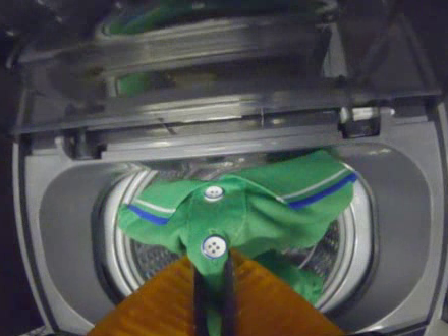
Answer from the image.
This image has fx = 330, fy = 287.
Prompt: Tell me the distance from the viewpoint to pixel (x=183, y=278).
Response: Roughly 13.0 cm.

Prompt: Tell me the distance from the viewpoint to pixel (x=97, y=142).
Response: Roughly 15.4 cm.

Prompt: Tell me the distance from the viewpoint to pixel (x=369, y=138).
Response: Roughly 14.1 cm.

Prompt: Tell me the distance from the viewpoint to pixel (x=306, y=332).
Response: Roughly 8.6 cm.

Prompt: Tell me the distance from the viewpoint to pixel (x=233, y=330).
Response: Roughly 8.9 cm.

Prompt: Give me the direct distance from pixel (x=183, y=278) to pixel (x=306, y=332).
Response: Roughly 6.0 cm.

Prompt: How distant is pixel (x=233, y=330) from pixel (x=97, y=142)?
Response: Roughly 11.6 cm.

